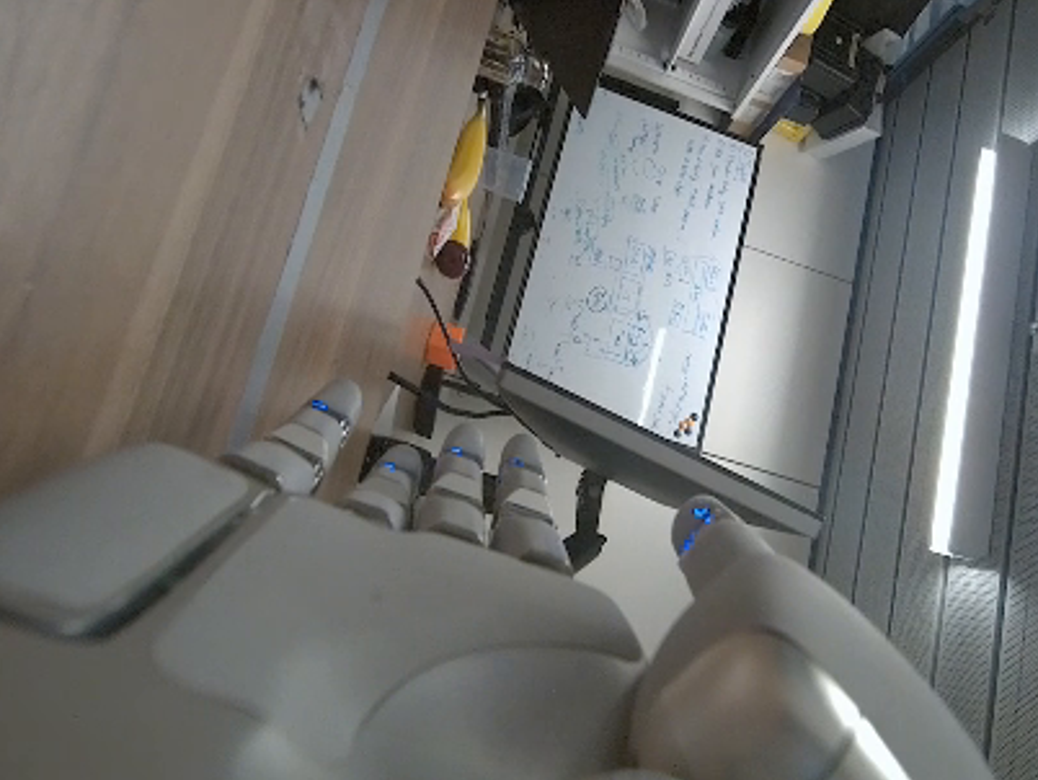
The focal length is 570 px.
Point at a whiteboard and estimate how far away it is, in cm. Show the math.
Pixel: (618, 326)
Edges: (539, 239), (729, 288)
Size in pixels = sqrt((729 - 539)^2 + (288 - 239)^2) = 196 px
True size ≈ 72.4 cm
Depth = focal length * true size / size in pixels = 570 * 72.4 / 196 = 210.6 cm
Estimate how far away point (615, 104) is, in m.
2.117
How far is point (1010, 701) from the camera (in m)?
1.413
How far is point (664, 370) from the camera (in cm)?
207.5
